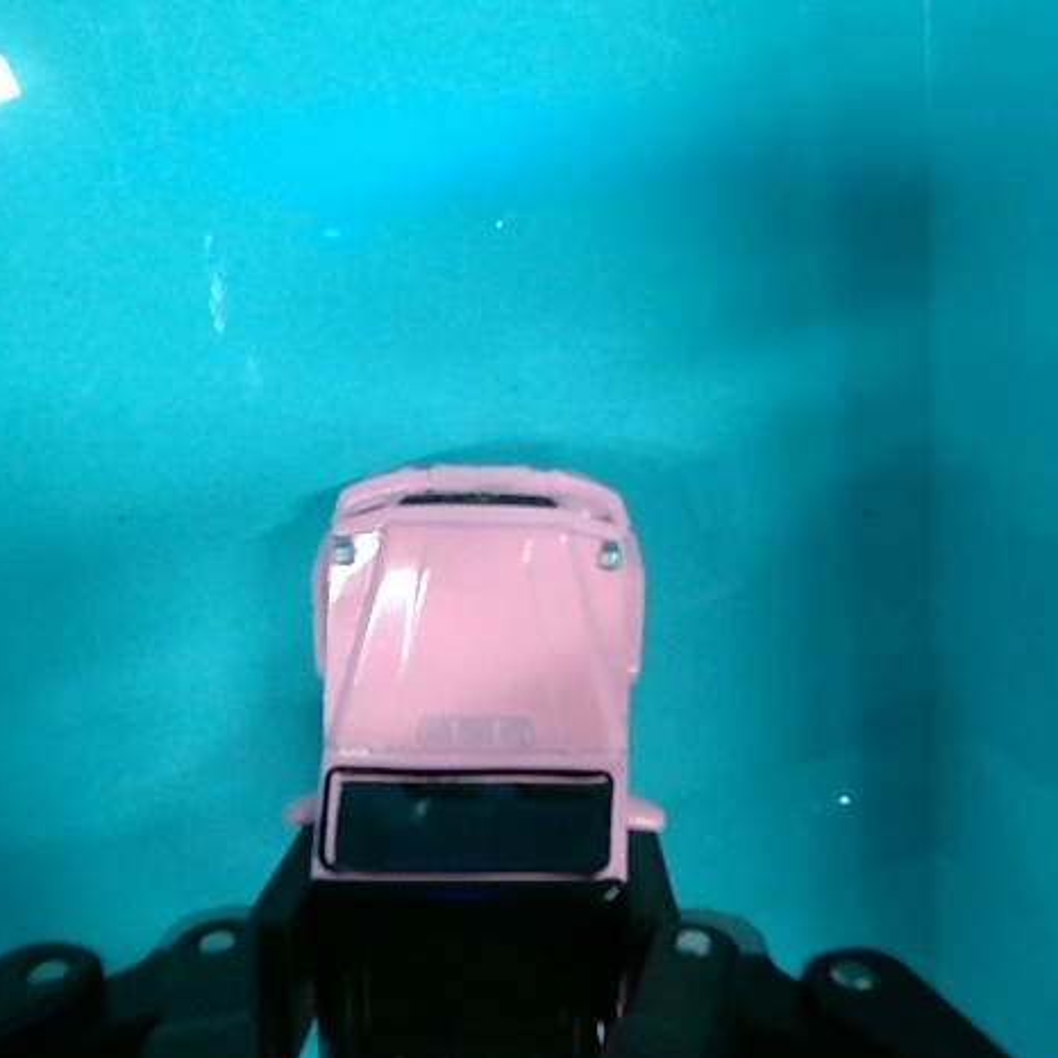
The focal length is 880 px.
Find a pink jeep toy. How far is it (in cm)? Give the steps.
Location: (477, 591)
Edge pixels: (475, 468), (475, 879)
Size in the image = 879 - 468 = 411 px
True size ≈ 6.8 cm
Distance = focal length * true size / size in the image = 880 * 6.8 / 411 = 14.6 cm
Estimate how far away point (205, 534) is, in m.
0.153
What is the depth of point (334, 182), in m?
0.138
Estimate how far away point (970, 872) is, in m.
0.199
